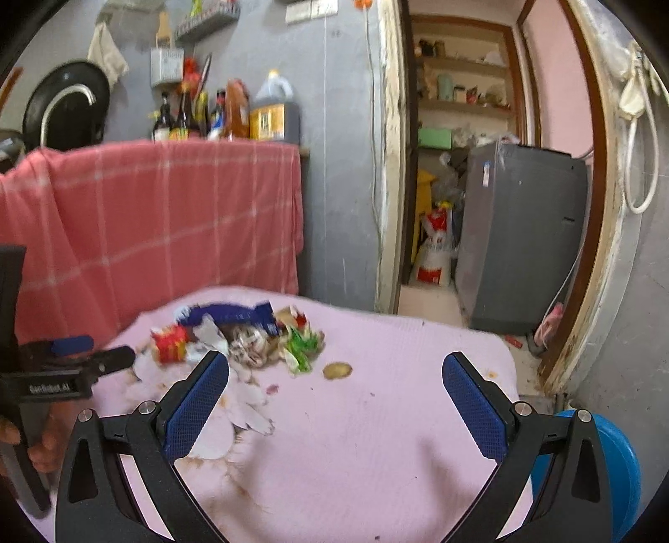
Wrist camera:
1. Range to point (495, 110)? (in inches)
From where the picture was taken, point (495, 110) is about 49.9in away.
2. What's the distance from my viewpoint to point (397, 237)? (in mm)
Point (397, 237) is at a depth of 683mm.
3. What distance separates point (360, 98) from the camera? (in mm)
The range from the camera to point (360, 98) is 548mm.
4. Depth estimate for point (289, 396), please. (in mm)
The z-distance from the camera to point (289, 396) is 199mm.
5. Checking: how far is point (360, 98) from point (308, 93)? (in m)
The distance of point (360, 98) from point (308, 93) is about 0.150m.
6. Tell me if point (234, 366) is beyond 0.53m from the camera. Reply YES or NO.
NO
